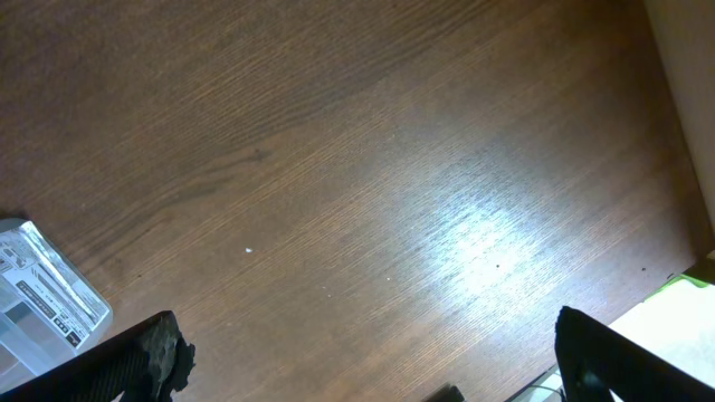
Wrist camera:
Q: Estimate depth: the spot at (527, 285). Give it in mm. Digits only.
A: 384
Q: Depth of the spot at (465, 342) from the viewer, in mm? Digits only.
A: 384
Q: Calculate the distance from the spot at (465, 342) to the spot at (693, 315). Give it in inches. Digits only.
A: 11.9
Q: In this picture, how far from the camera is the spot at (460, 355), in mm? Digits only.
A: 386
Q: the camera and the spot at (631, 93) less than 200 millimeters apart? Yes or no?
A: No
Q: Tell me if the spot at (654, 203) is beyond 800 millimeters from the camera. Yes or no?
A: No
